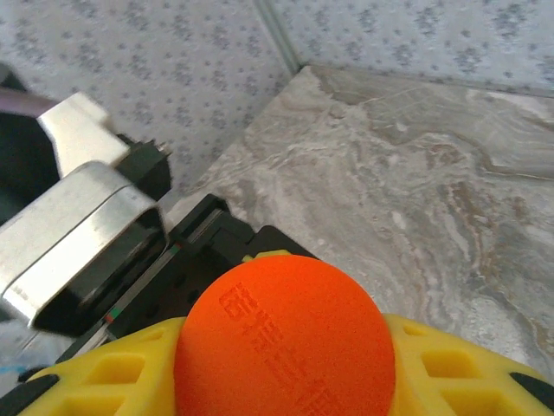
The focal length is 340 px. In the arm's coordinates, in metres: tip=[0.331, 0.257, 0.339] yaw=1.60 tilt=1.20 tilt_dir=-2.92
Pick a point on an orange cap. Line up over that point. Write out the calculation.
Orange cap: pixel (286, 337)
Where the gripper would land: (282, 336)
Error right in the picture ≈ 0.009 m
Error up in the picture ≈ -0.006 m
Picture right, in the arm's axes = (cos(yaw), sin(yaw)) = (cos(1.60), sin(1.60)) = (-0.029, 1.000)
Picture up, in the arm's axes = (-sin(yaw), cos(yaw)) = (-1.000, -0.029)
Move = error right · picture right + error up · picture up = 0.009 · (-0.029, 1.000) + (-0.006) · (-1.000, -0.029) = (0.006, 0.009) m
New position = tip + move = (0.331, 0.257) + (0.006, 0.009) = (0.337, 0.266) m
Length of the move = √(0.006² + 0.009²) = 0.011 m
Lined up already (within 0.02 m)? 0.011 < 0.02, so yes
